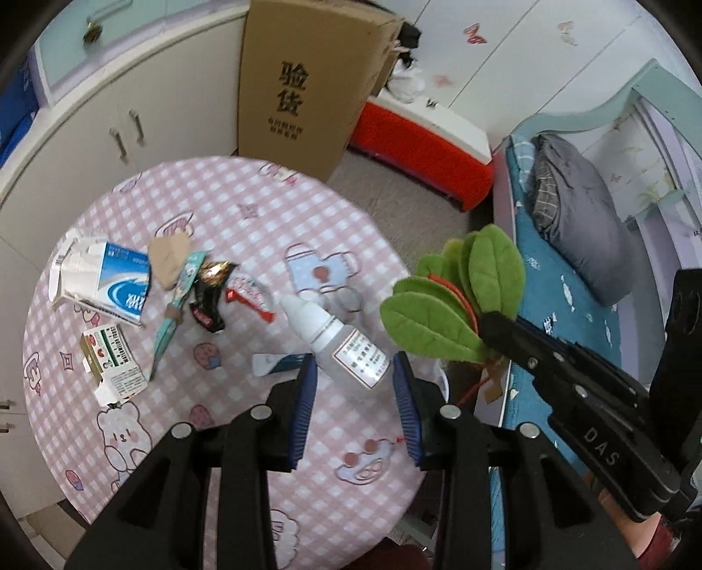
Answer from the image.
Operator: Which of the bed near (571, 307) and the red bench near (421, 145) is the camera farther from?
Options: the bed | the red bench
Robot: the red bench
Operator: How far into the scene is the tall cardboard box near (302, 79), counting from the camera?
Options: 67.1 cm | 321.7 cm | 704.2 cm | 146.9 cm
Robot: 67.1 cm
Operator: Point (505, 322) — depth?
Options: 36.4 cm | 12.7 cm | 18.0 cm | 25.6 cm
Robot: 12.7 cm
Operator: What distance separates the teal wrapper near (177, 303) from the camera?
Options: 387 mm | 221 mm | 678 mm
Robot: 221 mm
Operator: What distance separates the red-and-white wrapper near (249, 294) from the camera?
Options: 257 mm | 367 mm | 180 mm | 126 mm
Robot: 257 mm
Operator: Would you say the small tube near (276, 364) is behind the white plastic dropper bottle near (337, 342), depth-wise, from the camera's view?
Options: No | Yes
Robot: Yes
